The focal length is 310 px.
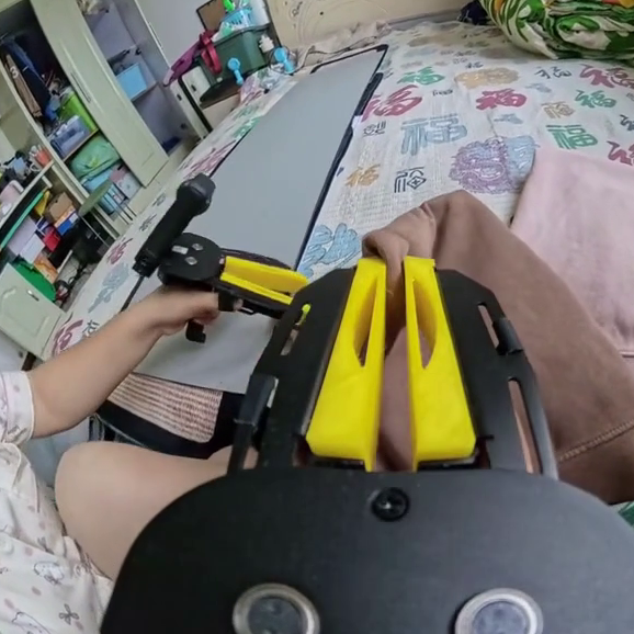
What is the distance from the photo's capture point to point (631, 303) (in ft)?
0.665

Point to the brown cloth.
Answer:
(547, 370)

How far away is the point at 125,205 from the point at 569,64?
3.156m

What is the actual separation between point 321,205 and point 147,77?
3.192 meters

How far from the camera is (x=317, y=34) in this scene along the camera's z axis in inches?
63.70

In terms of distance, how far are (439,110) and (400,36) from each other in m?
1.161

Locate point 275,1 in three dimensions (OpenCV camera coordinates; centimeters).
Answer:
(-46.2, -215.7, 149.0)

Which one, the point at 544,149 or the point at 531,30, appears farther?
the point at 531,30

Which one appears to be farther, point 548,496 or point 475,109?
point 475,109

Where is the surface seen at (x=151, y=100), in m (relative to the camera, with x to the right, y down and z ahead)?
(-1.850, -2.072, 2.534)

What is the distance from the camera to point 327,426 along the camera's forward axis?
70 millimetres

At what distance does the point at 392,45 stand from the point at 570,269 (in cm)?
155.5

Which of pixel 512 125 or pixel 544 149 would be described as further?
pixel 512 125

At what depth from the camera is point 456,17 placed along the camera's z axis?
3.767 ft

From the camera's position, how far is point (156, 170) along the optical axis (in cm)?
261.8

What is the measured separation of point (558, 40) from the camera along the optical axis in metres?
0.506

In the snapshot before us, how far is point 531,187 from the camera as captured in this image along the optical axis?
1.100 feet

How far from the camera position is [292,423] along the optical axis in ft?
0.232
